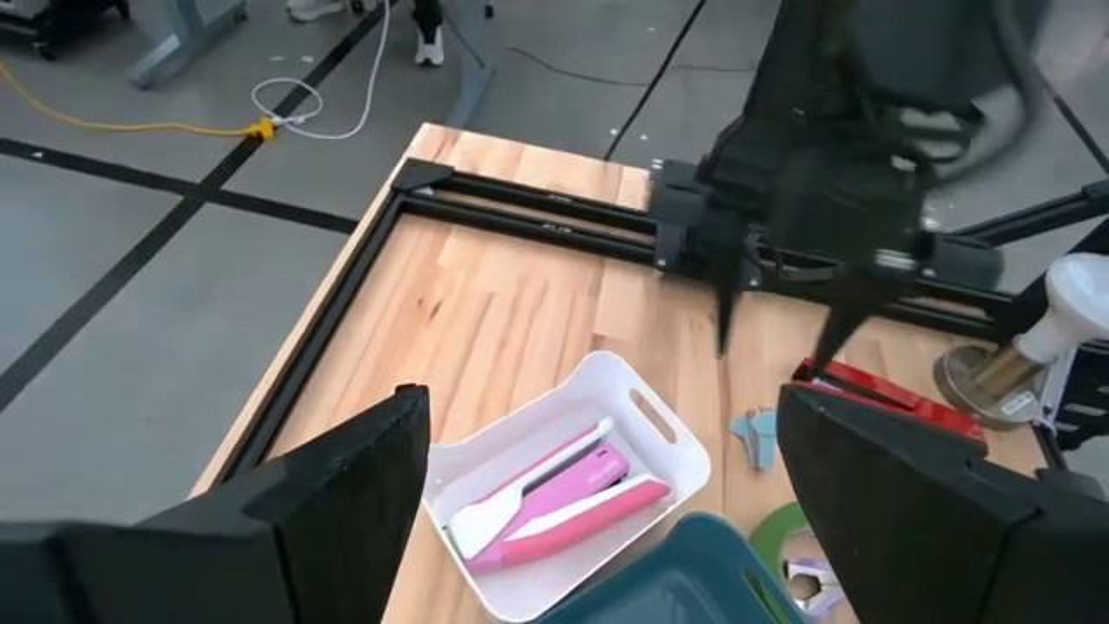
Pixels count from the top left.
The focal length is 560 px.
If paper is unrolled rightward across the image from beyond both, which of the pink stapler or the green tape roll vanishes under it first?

the pink stapler

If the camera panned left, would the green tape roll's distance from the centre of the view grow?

yes

